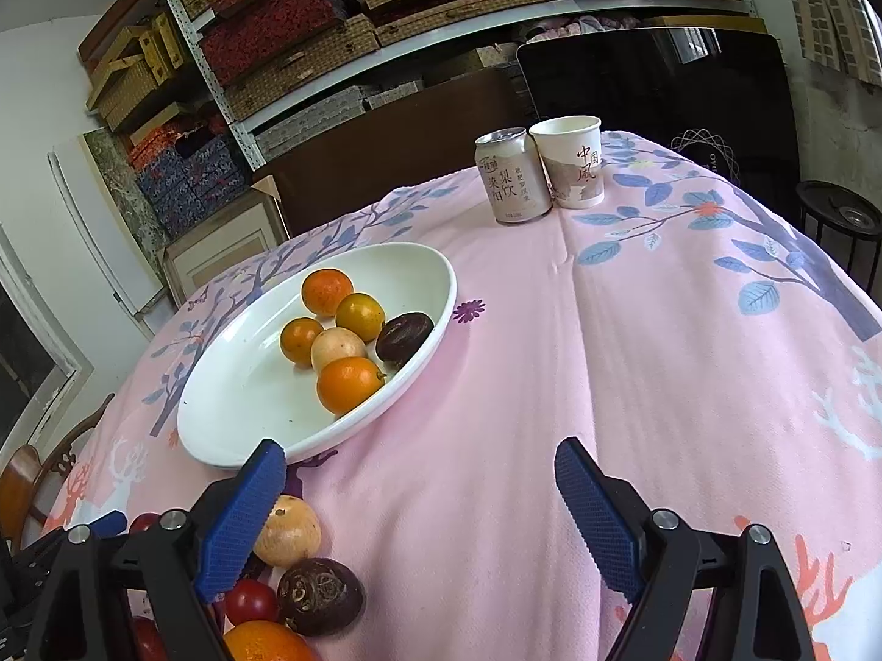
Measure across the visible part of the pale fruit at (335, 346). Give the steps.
True size: about 3.6 cm
Edge pixels: (310, 356), (360, 337)
Apparent size = sqrt((360 - 310)^2 + (356 - 337)^2) = 53 px
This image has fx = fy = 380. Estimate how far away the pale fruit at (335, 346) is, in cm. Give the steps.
Depth = focal length * true size / apparent size = 380 * 3.6 / 53 = 25.8 cm
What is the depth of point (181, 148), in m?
1.168
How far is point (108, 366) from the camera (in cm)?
104.0
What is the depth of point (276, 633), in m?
0.115
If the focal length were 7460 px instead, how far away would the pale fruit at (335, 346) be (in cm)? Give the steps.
Depth = focal length * true size / apparent size = 7460 * 3.6 / 53 = 506.7 cm
